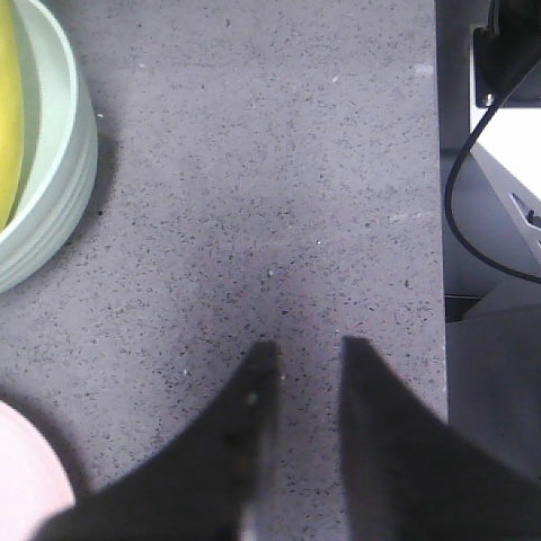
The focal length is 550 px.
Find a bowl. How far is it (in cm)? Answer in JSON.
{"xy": [33, 230], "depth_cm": 26.0}
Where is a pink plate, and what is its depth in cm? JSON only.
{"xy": [6, 479], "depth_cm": 30.1}
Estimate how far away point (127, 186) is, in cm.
36.2
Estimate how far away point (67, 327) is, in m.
0.333
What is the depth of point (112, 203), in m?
0.358
